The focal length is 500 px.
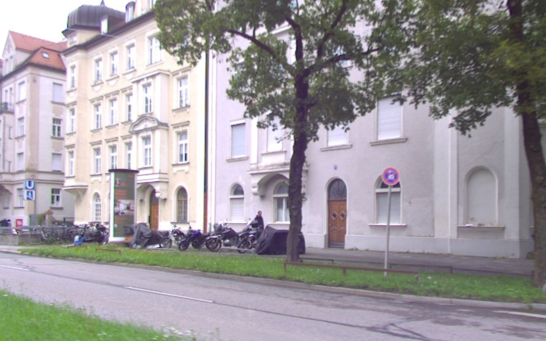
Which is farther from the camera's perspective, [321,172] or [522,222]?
[321,172]

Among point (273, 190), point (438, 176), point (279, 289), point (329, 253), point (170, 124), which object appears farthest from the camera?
point (170, 124)

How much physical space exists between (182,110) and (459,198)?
20.4m

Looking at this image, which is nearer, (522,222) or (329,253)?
(522,222)

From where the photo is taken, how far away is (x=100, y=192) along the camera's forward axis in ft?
138

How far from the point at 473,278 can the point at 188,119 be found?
2432 cm

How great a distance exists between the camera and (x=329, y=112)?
1712 cm

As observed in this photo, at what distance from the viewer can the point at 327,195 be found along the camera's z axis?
978 inches

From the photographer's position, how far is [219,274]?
47.1ft

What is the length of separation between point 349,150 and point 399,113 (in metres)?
2.98

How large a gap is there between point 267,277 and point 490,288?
574cm

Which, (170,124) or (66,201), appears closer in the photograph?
(170,124)

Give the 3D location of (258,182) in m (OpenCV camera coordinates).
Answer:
(-0.78, 0.64, 27.50)

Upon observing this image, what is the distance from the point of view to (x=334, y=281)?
37.9 feet

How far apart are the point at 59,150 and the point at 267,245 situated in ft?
136

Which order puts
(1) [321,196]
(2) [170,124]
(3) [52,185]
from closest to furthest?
(1) [321,196] < (2) [170,124] < (3) [52,185]

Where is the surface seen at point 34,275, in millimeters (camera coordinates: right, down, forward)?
(-7056, 3050, 15539)

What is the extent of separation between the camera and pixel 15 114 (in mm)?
56667

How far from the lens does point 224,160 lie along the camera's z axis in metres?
30.7

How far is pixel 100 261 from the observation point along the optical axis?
19.6 m

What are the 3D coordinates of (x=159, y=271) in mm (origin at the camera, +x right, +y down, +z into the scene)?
(-3638, 3183, 16466)

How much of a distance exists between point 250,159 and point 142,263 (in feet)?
40.8

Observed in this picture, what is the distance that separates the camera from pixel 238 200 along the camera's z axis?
29653 mm
